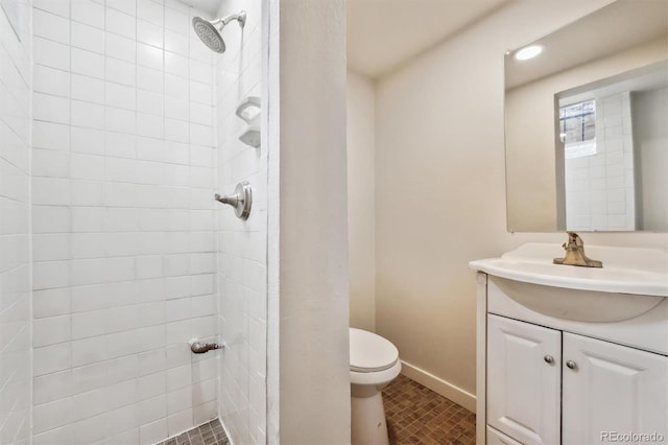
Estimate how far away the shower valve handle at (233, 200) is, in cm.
96.2
